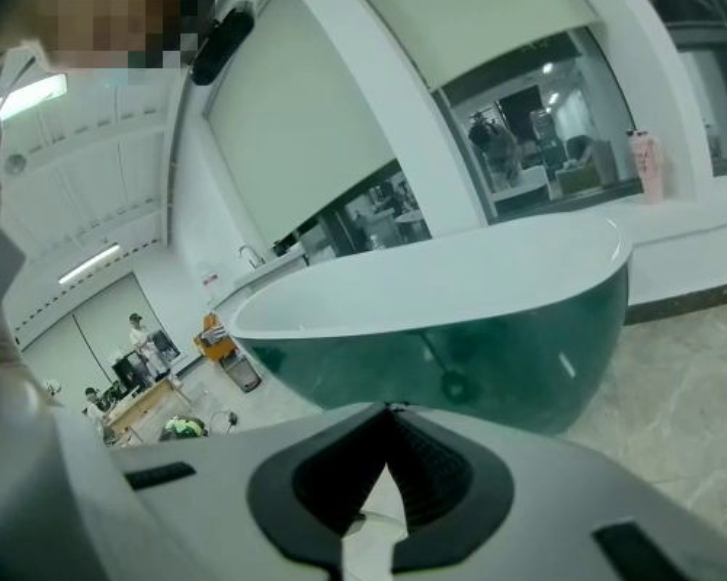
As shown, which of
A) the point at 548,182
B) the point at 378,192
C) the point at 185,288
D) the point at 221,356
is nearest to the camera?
the point at 548,182

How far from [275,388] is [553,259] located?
5.971 ft

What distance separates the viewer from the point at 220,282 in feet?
8.076

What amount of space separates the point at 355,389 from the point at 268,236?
1759mm

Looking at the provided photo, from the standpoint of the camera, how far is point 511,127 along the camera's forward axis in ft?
2.313

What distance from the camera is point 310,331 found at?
44.3 cm

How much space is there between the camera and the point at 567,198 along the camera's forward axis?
0.695 meters

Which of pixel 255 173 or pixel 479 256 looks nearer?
pixel 479 256

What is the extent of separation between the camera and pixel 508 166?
804 millimetres

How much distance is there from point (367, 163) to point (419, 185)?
38.4cm

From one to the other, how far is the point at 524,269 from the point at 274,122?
1655 mm

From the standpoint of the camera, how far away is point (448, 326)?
0.941ft

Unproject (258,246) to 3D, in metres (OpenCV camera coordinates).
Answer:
(-0.963, -0.402, 1.897)

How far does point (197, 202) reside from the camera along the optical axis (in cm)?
210.5

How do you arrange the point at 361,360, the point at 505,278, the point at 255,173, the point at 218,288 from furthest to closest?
1. the point at 218,288
2. the point at 255,173
3. the point at 505,278
4. the point at 361,360

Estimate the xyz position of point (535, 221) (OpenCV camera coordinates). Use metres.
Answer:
(0.533, -0.221, 0.546)

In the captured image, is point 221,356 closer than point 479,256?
No

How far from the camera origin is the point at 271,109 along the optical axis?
3.837 ft

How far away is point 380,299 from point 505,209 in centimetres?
76.7

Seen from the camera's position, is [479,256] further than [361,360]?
Yes

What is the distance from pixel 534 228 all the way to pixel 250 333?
90.4 cm

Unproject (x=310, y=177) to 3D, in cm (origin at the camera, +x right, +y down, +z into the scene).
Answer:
(-33.9, -70.0, 127.1)

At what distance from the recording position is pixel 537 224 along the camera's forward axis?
0.542m
